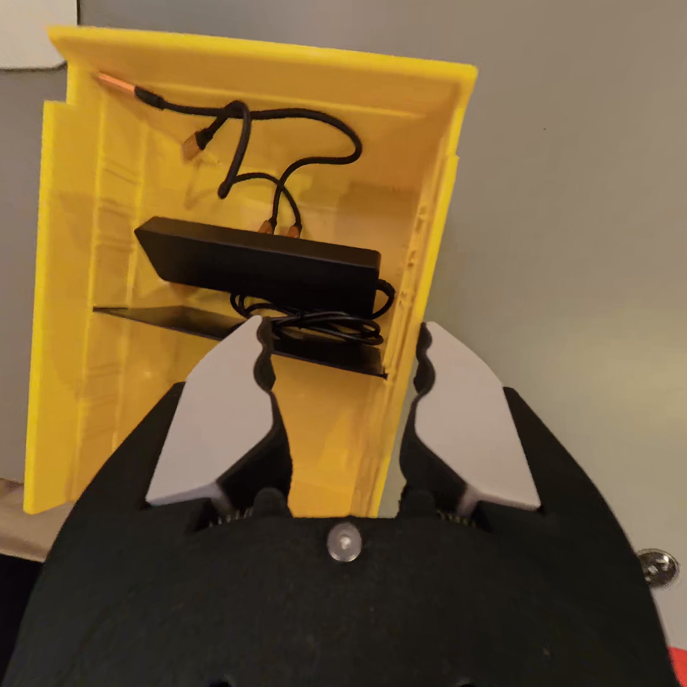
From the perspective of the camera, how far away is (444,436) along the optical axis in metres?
0.07

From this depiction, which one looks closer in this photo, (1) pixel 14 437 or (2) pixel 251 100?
(2) pixel 251 100

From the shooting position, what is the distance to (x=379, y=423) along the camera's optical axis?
6.46 inches

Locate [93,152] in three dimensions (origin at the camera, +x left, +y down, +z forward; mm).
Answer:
(149, -114, 172)

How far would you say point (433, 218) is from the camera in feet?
0.44

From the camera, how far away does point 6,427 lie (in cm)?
30.9

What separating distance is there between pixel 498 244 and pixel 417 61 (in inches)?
5.46

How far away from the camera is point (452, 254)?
226mm

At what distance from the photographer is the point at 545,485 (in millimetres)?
62

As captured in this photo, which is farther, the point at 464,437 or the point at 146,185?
the point at 146,185

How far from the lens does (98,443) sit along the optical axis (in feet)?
0.71

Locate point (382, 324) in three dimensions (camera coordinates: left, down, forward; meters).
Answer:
(-0.032, -0.015, 0.233)

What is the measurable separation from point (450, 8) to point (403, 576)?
328mm

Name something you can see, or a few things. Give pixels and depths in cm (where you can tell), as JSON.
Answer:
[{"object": "dark divider", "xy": [167, 316]}, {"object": "black hub", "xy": [260, 256], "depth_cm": 19.6}, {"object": "thin coiled cord", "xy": [316, 320]}, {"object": "braided cable", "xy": [297, 115]}, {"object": "yellow bin", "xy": [260, 63], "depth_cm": 13.5}]

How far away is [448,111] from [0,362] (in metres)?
0.46

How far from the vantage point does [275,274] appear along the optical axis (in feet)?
0.67

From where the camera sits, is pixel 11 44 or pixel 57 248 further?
pixel 11 44

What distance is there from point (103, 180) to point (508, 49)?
0.29 meters
